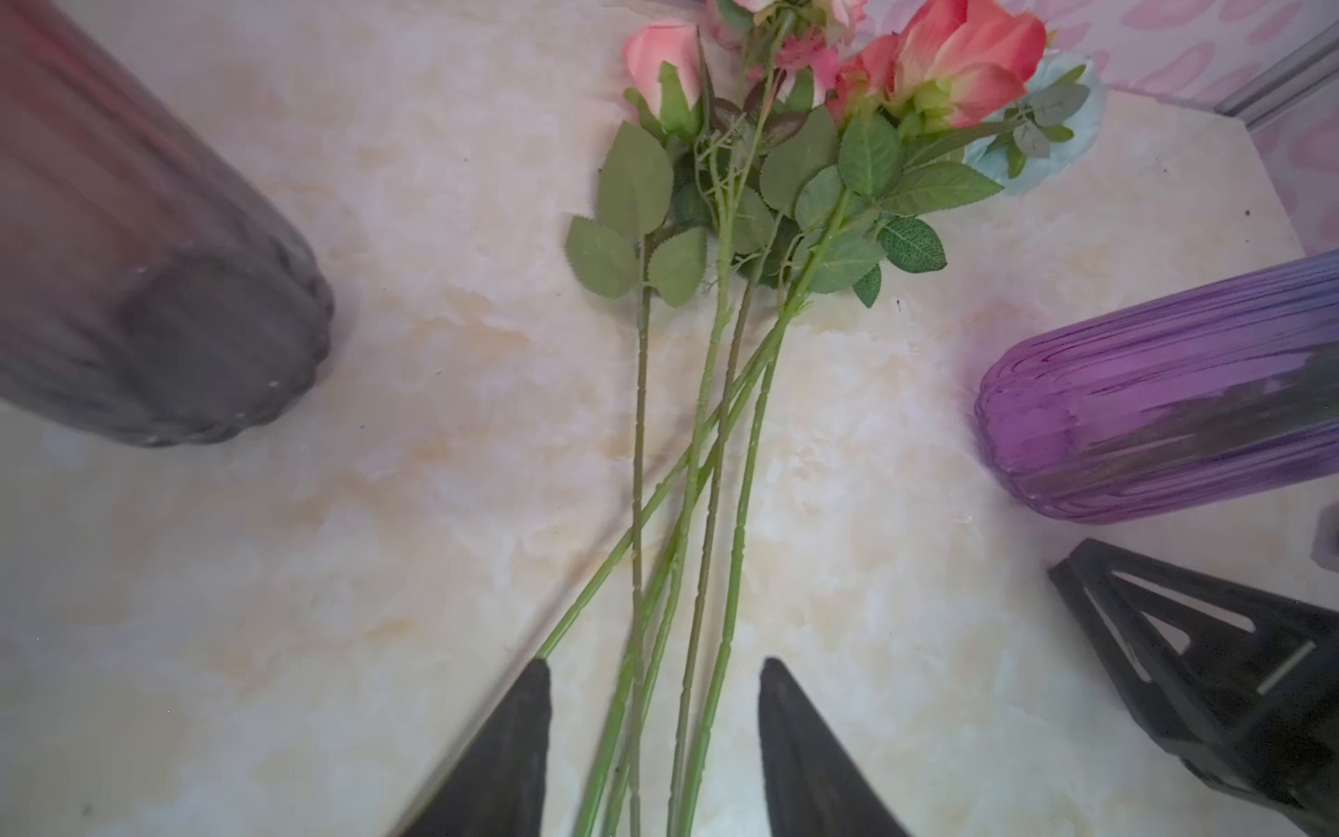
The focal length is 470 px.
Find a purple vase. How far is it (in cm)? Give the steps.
Pixel: (1169, 405)
Edge pixels: (1148, 303), (1198, 504)
Apparent size = sqrt((1198 - 1148)**2 + (504 - 303)**2) = 207 px
Actual size ~ 9.5 cm
Distance from the camera = focal length * actual size / apparent size = 470 * 9.5 / 207 = 21.6 cm
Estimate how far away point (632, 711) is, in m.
0.209
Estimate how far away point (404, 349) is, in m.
0.228
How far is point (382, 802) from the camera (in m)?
0.181
